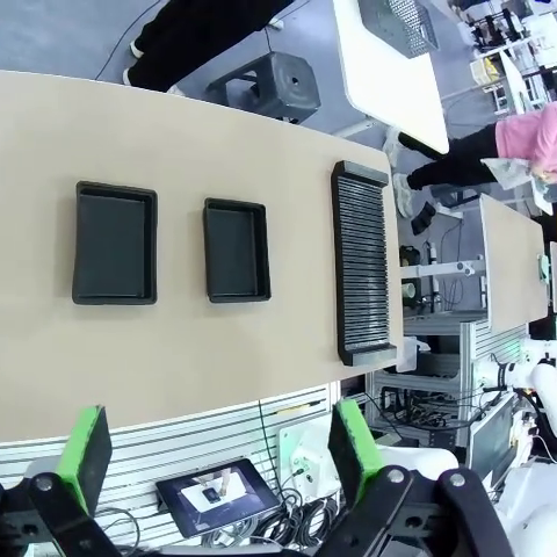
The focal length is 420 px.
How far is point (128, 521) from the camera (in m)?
0.784
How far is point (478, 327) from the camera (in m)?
1.710
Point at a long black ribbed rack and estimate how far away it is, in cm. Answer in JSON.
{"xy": [362, 289], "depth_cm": 96.9}
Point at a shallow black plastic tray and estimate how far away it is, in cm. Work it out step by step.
Location: (117, 217)
Edge pixels: (77, 243), (156, 243)
Size in the image = 156 - 77 = 79 px
Real size ~ 13.0 cm
Depth = focal length * real size / size in the image = 420 * 13.0 / 79 = 69.1 cm
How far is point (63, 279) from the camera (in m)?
0.624
